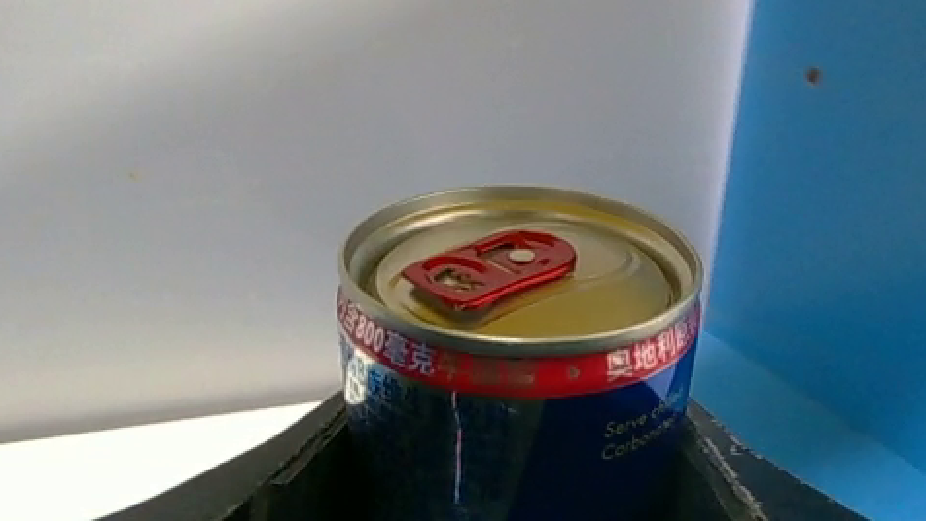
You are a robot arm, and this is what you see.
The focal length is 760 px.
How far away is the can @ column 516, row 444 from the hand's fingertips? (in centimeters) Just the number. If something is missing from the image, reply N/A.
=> 4.9
